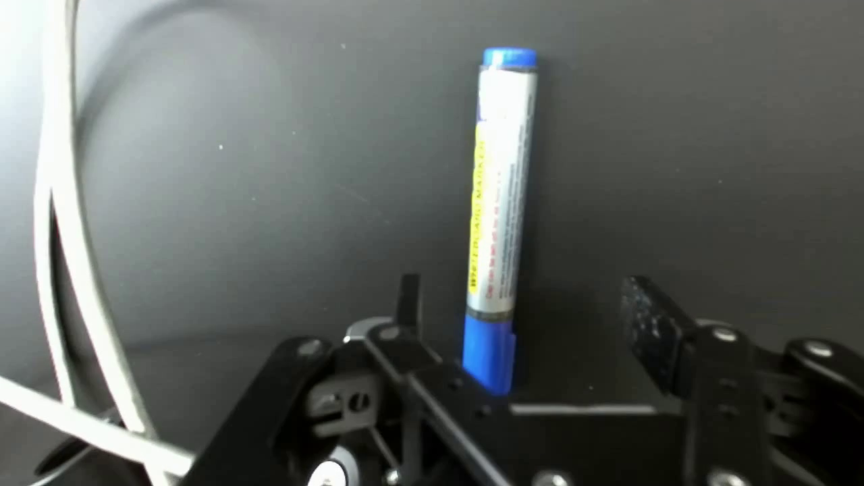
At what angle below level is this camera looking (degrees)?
71
